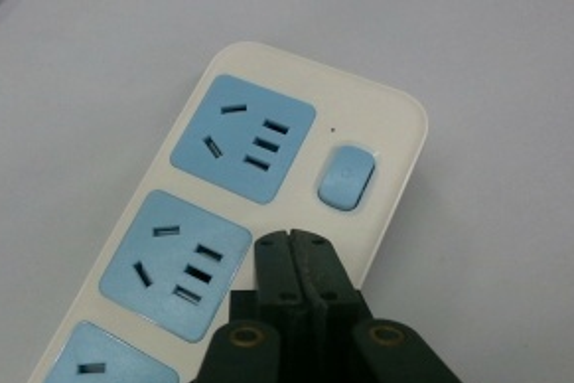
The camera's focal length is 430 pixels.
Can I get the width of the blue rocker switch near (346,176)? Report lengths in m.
around 0.012 metres
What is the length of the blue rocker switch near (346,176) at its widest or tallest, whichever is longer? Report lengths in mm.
around 18 millimetres
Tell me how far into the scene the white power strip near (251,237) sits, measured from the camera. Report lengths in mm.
around 118 millimetres
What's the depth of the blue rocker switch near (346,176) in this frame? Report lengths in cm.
around 11.8 centimetres
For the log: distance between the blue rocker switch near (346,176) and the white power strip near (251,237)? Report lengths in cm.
around 3.1 centimetres
